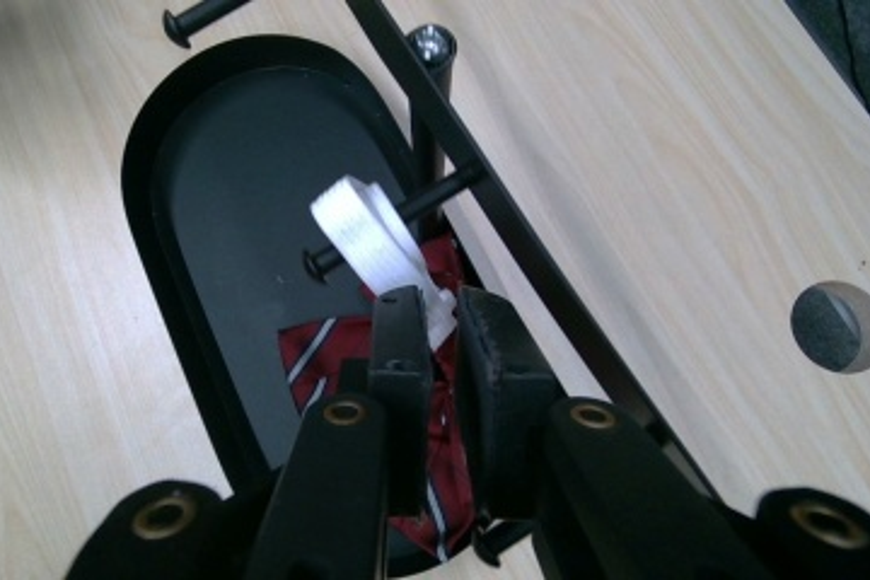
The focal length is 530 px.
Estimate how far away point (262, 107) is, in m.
0.319
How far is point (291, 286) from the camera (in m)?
0.298
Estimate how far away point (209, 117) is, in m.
0.320
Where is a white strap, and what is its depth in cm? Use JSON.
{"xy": [370, 238], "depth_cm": 10.6}
